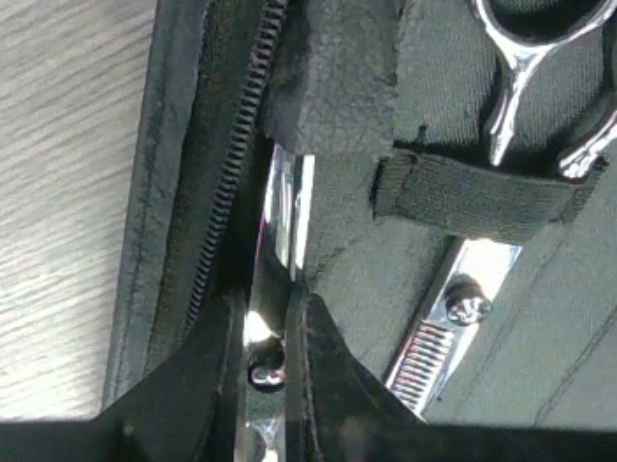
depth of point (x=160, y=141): 14 cm
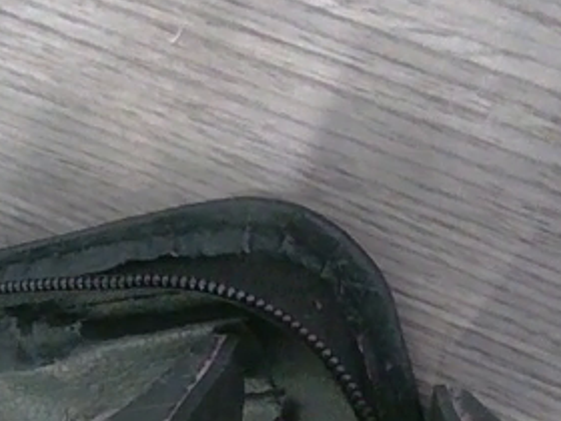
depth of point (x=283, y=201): 15 cm
